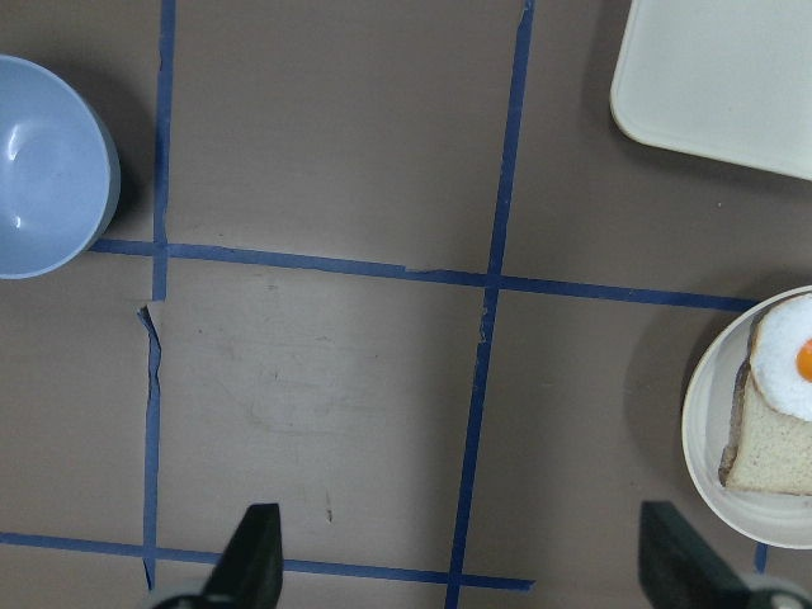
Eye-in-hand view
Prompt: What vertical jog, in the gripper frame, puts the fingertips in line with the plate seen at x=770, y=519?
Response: You'd move 0.136 m down.

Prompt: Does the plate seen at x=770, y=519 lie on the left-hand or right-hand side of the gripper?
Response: I'd say right.

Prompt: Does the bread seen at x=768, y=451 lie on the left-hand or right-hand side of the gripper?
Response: I'd say right.

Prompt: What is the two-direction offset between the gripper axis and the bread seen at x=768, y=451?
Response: Go 0.248 m right and 0.078 m down.

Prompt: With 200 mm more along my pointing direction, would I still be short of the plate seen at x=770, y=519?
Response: yes

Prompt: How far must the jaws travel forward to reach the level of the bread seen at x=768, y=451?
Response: Estimated 0.264 m.

